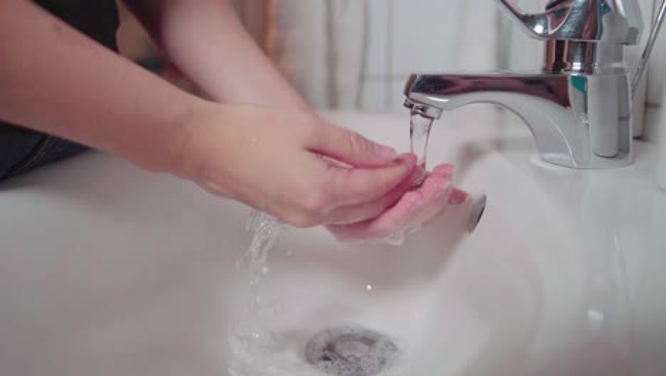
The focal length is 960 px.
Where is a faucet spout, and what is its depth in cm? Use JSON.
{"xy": [544, 110], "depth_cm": 59.3}
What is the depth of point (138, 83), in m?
0.475
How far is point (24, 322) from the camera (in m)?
0.522
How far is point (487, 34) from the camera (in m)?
0.714
